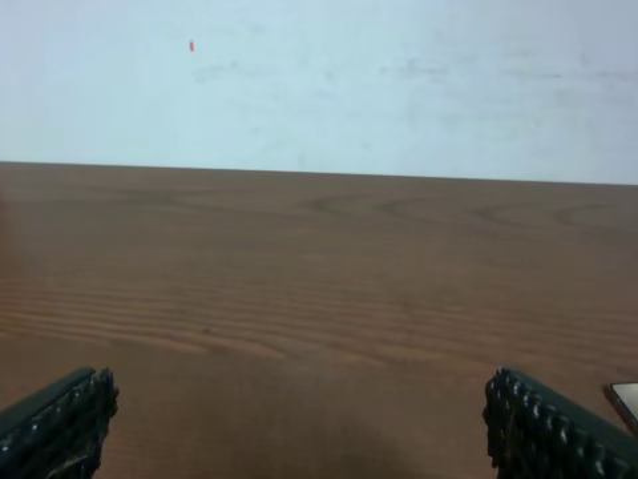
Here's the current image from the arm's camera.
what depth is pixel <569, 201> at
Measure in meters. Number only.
0.553

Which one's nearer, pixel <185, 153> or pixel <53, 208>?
pixel <53, 208>

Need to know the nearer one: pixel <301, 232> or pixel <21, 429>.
pixel <21, 429>

